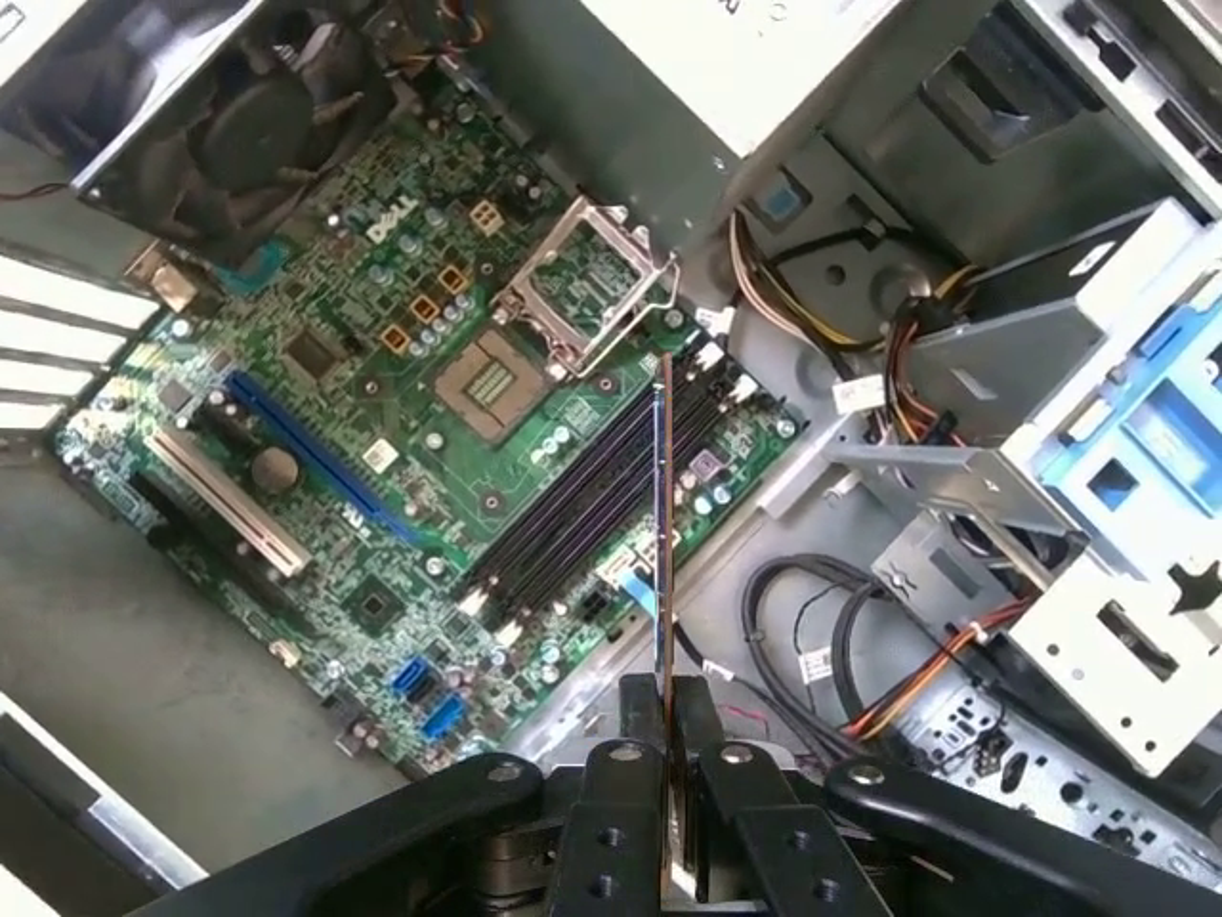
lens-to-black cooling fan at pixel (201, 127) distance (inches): 9
